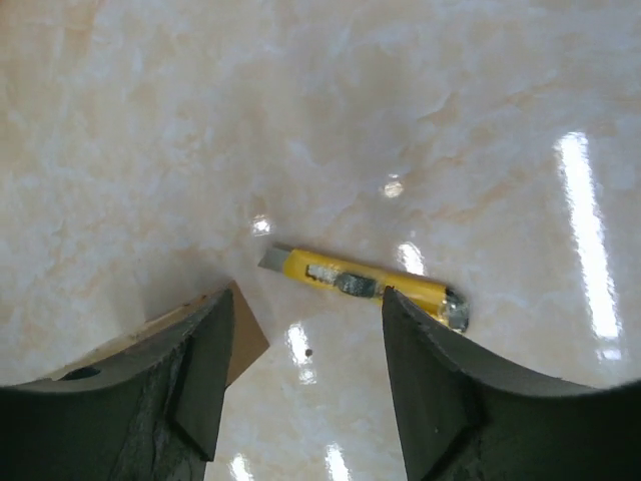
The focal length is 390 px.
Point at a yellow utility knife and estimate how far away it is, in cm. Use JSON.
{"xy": [322, 271], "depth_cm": 27.0}
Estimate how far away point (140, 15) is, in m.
0.288
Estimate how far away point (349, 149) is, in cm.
25.5
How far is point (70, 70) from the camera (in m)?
0.322
